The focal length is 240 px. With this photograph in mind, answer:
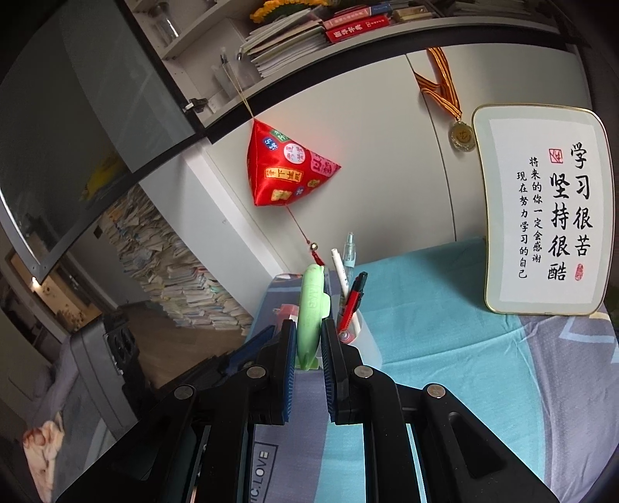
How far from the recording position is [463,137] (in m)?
0.362

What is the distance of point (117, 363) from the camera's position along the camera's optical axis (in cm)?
8.6

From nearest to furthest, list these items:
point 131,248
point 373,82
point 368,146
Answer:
point 373,82 → point 368,146 → point 131,248

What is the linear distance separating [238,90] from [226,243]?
426 millimetres

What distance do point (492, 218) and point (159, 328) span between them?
2230mm

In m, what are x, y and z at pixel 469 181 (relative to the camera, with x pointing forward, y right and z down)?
(0.435, 0.376, -0.192)

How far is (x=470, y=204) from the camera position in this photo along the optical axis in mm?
474

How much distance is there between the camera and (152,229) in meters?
0.852

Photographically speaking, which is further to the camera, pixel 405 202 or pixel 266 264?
pixel 266 264

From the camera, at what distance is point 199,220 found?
2.051 feet

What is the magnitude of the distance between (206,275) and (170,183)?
0.532 meters

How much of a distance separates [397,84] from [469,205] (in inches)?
13.03

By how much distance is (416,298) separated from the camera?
30.9 cm

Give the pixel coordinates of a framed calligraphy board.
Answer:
(541, 209)

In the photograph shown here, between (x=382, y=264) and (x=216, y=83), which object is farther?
(x=216, y=83)

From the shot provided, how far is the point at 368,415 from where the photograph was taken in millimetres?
62

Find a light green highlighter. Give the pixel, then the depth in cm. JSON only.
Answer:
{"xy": [311, 309], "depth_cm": 12.7}

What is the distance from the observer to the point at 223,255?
70.9 centimetres

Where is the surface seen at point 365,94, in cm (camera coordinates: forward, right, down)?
(37.5, 11.4, -33.4)
